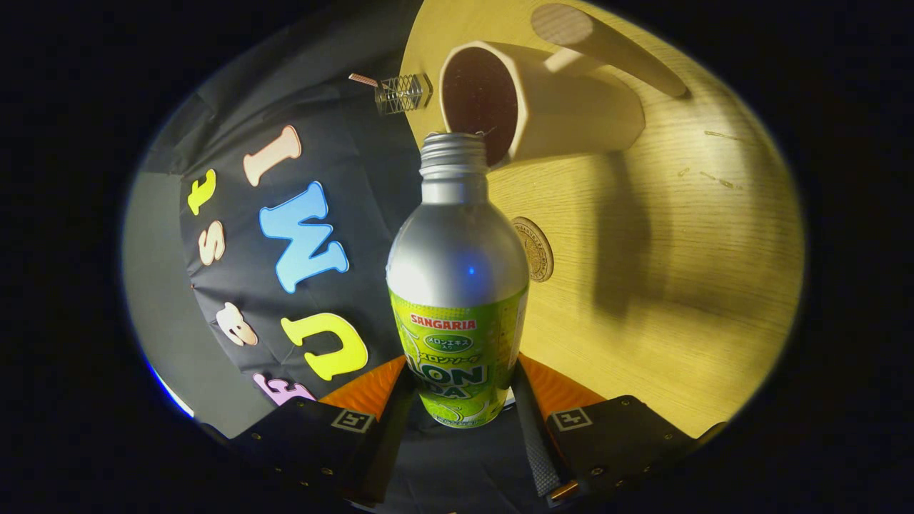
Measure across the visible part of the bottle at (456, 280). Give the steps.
Physical span ≈ 5.8 cm
Opposite edges: (386, 270), (527, 290)
Span in pixels = √((527 - 386)² + (290 - 270)²) = 142 px
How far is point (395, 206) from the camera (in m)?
0.697
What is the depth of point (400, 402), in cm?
9.7
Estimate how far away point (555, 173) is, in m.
0.208
